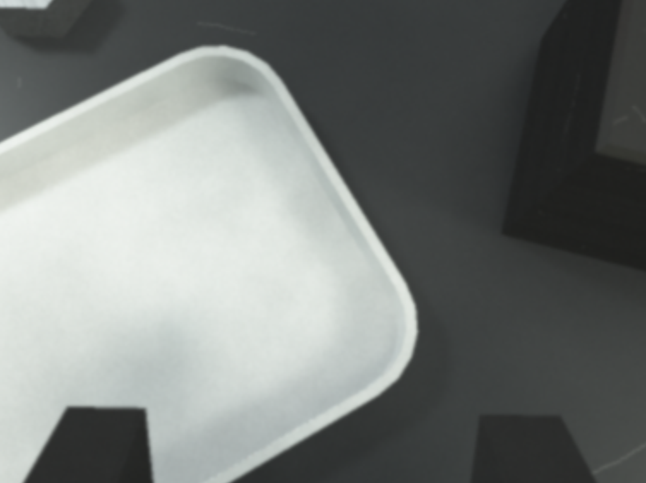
am I lined up on the tray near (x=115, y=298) to within 3 cm
Return JSON. Answer: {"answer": false}
Sideways adjustment for the nut (centimeters)? Return JSON. Use signs: + is right. Answer: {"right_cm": -7.0}
How far apart are the jaw tips and the block (centimeters)? Return JSON. Answer: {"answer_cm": 8.0}
Aligning with pixel (x=105, y=190). Lateral correction? Vertical correction (centimeters)? Return JSON. Count right and down as positive. Answer: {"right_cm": -5.2, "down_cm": -2.0}
Is the nut higher or lower than the gripper's aim point in the wrist camera, and by what distance (centimeters)? Return JSON. Count down as positive. Answer: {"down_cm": -6.2}
